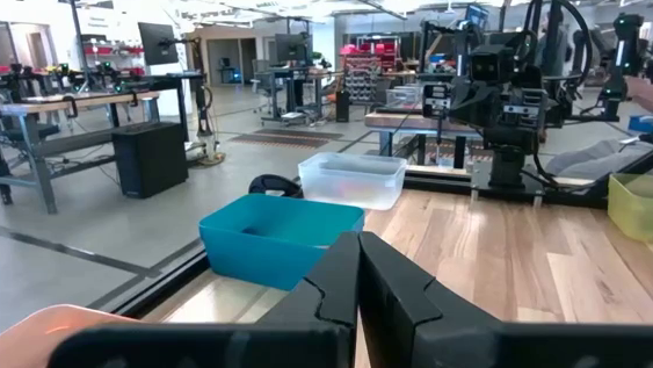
More than 4 metres between the camera and the spot at pixel <140, 146>?
no

What's the z-distance of the spot at pixel <485, 216> from the camera (metres)? Digits only.
0.63

what is distance of the spot at pixel <5, 72> to the camera
Report lengths in metres. Digits only.
3.05

Tell me the distance from the viewpoint to the spot at pixel <227, 93>. Report lengths in metres. Digits only.
5.76

Could you check which is nearer to the camera, the spot at pixel <281, 98> or the spot at pixel <138, 74>?
spot at pixel <138, 74>

How far does the spot at pixel <120, 222> lie from the point of view of this shot (metres)? Digits only.
2.79

